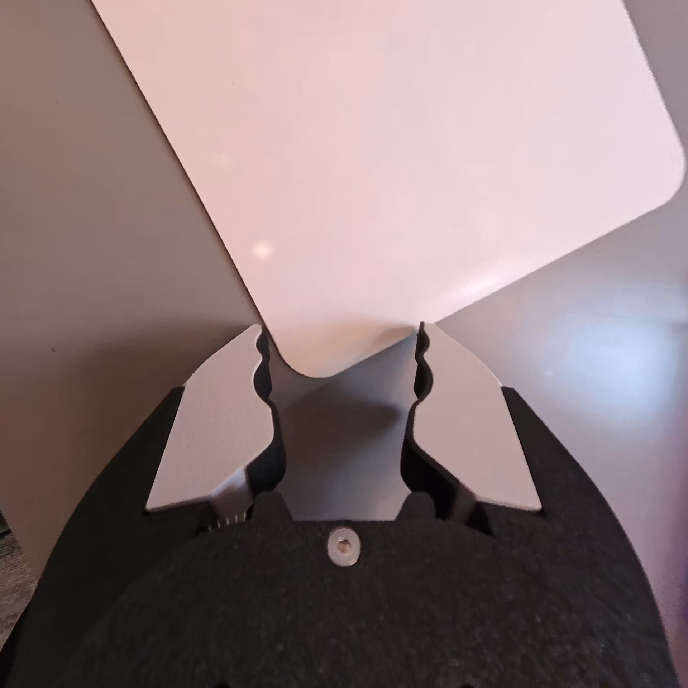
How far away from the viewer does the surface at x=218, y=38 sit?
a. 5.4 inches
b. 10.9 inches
a
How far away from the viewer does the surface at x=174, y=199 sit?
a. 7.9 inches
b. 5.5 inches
b
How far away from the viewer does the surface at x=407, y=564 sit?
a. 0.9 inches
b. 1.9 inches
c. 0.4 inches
b
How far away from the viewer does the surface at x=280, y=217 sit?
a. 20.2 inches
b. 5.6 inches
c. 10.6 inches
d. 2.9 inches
b
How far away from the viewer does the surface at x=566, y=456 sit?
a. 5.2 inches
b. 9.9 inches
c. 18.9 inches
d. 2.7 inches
d
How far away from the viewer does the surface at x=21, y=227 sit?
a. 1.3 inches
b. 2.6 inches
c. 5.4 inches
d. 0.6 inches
c
